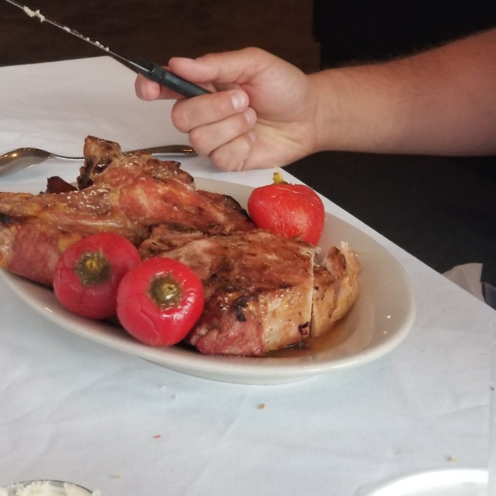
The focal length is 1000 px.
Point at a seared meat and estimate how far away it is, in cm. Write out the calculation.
Position in the image: (244, 288)
Opposite edges: (153, 231), (308, 328)
Span in pixels = √((308 − 153)² + (328 − 231)²) = 183 px
True span ≈ 12.0 cm
Depth = focal length × true span / span in pixels = 1000 × 12.0 / 183 = 65.6 cm
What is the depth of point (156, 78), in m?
0.872
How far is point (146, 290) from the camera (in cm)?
62.5
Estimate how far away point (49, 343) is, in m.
0.686
